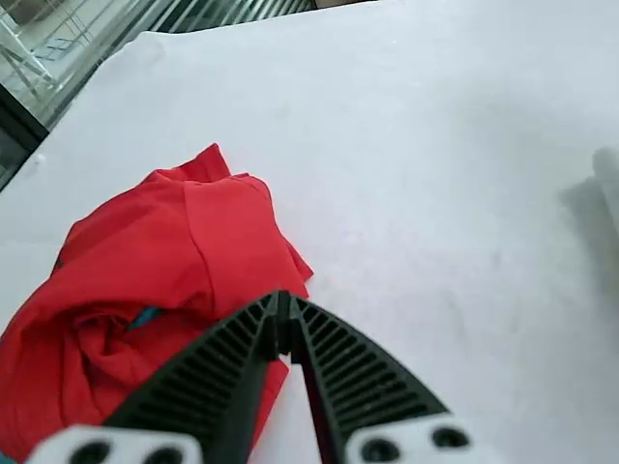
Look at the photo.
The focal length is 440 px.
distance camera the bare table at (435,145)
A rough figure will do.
I'd estimate 31 centimeters.
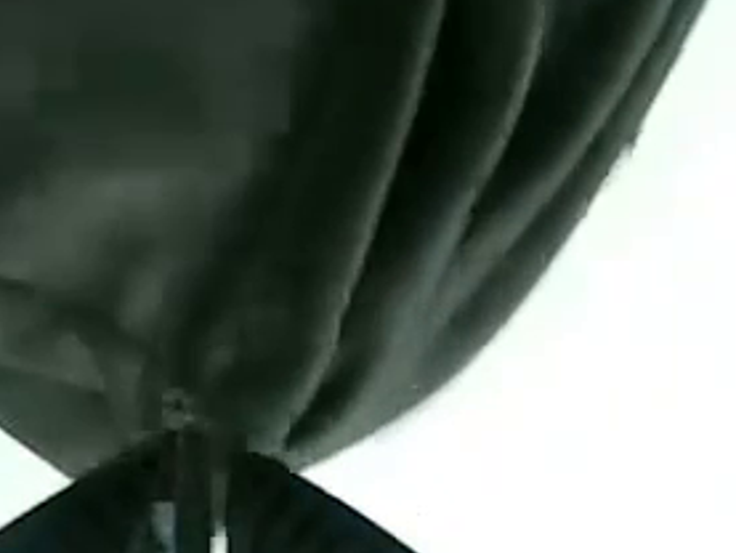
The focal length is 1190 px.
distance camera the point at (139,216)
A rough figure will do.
I'd estimate 18 centimeters.
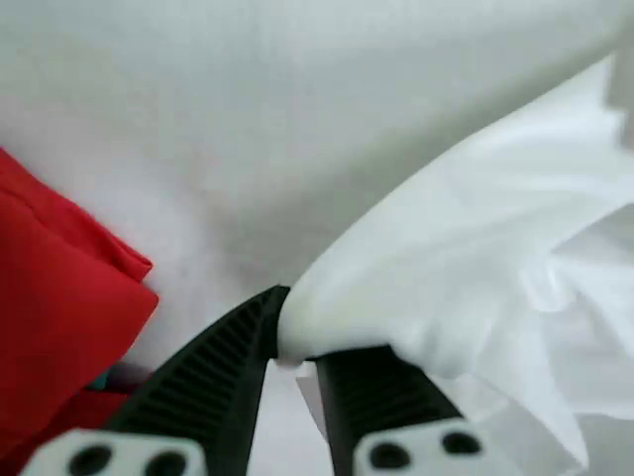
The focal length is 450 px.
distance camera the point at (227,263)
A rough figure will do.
I'd estimate 18 centimeters.
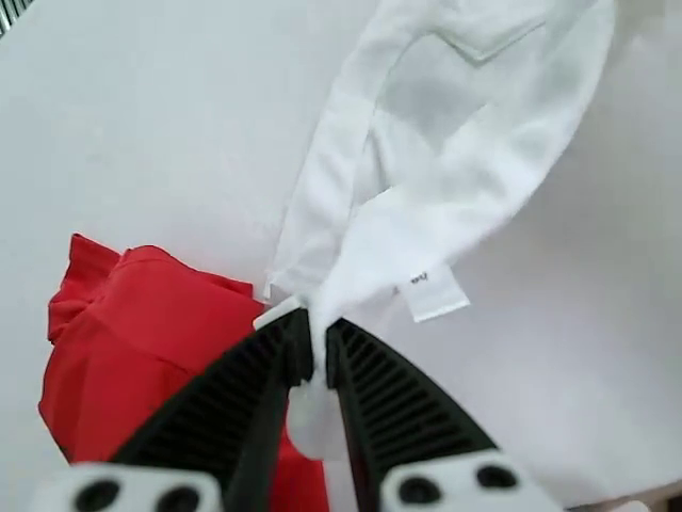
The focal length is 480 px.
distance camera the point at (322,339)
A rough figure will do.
I'd estimate 14 centimeters.
